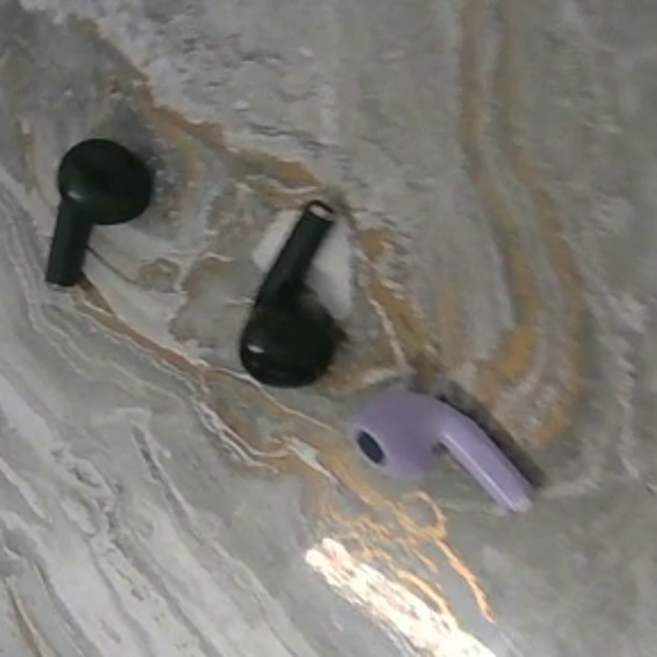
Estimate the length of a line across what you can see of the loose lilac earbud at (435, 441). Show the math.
Actual size: about 2.8 cm
Edge pixels: (356, 418), (515, 465)
Size in pixels = sqrt((515 - 356)^2 + (465 - 418)^2) = 166 px
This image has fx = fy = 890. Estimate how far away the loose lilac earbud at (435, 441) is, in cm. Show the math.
Depth = focal length * actual size / size in pixels = 890 * 2.8 / 166 = 15.0 cm
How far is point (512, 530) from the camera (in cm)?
15.3
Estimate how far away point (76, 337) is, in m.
0.183
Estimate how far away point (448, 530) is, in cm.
15.8
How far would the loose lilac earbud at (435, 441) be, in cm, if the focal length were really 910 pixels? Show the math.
Depth = focal length * actual size / size in pixels = 910 * 2.8 / 166 = 15.3 cm
